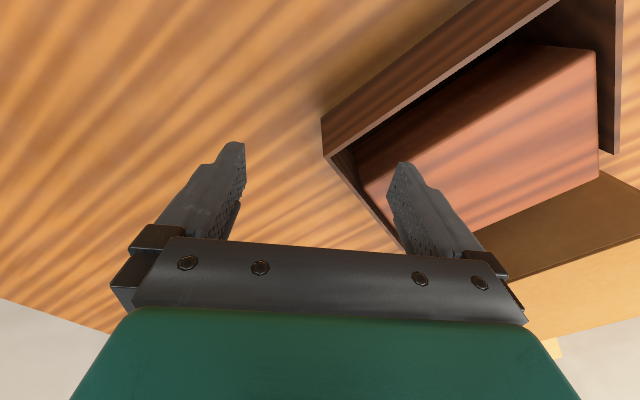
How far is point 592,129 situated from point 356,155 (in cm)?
15.8

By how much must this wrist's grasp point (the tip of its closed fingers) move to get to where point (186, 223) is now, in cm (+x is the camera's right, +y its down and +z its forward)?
(-4.7, 2.6, -7.1)

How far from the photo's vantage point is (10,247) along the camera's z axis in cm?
31.2

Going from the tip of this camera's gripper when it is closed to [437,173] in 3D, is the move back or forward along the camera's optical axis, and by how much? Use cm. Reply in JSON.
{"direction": "forward", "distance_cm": 1.9}

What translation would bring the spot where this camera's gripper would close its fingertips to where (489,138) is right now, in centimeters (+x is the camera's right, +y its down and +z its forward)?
(11.1, -2.2, 0.4)

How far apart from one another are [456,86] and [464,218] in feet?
0.352

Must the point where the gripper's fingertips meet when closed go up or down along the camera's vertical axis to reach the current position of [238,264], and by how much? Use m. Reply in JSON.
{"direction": "down", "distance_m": 0.035}

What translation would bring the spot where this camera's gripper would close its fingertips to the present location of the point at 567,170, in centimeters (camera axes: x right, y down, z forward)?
(18.0, -0.3, 2.0)

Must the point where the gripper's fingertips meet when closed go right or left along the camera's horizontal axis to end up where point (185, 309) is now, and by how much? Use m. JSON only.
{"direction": "left", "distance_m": 0.029}

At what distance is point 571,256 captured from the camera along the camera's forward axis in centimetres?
19.5

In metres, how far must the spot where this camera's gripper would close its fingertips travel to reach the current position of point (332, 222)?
0.154

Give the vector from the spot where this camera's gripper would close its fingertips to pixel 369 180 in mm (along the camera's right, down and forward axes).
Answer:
(37, 4, 26)

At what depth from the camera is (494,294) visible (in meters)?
0.064

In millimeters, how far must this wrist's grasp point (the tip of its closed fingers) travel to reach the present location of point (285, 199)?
131

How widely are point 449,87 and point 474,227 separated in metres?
0.120

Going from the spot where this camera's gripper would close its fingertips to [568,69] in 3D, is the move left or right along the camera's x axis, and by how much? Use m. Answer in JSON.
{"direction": "right", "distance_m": 0.139}

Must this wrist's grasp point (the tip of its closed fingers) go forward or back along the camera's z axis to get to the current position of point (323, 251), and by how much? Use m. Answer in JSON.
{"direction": "back", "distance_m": 0.085}

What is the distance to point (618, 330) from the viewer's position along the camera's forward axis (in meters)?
2.029

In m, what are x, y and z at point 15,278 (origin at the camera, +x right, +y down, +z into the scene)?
(-0.453, 0.117, 0.351)

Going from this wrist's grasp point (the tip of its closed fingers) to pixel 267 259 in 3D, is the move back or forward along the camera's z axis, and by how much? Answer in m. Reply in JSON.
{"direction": "back", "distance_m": 0.090}
